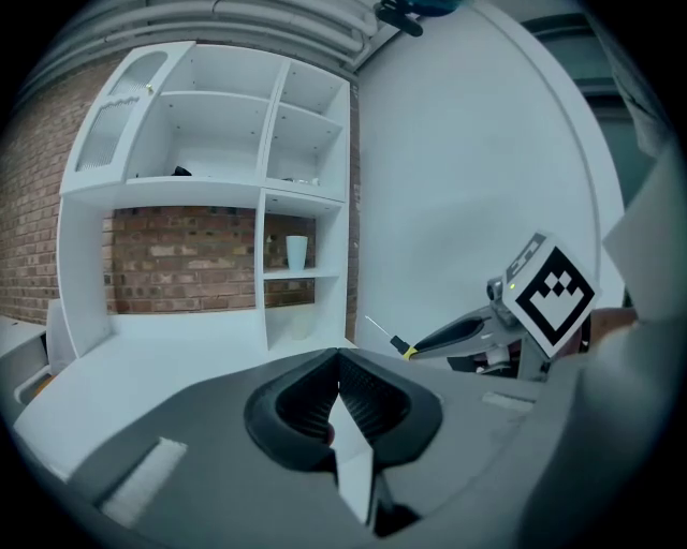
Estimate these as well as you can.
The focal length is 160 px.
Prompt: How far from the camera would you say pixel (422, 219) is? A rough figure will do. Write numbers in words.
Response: twenty-six inches

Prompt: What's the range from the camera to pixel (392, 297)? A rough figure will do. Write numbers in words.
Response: thirty-three inches

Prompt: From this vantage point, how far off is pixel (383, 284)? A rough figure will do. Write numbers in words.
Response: thirty-four inches

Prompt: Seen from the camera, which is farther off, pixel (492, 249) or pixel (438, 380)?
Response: pixel (492, 249)

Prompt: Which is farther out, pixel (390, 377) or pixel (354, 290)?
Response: pixel (354, 290)

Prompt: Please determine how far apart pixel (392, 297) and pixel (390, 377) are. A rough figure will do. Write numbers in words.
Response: thirty-two inches

